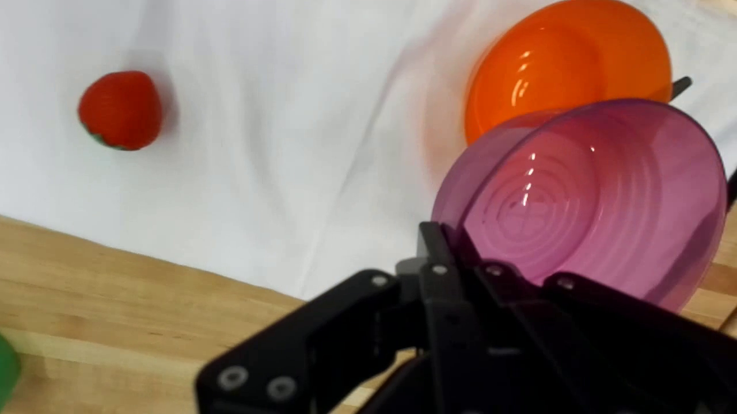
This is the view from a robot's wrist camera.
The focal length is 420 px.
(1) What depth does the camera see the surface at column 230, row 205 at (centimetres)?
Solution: 31.1 cm
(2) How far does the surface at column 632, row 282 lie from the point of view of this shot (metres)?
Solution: 0.205 m
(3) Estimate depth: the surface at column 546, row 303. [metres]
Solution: 0.103 m
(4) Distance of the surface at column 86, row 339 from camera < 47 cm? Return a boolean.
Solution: true
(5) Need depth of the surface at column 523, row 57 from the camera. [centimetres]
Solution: 26.6 cm
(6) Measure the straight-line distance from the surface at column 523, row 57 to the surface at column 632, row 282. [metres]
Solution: 0.147 m
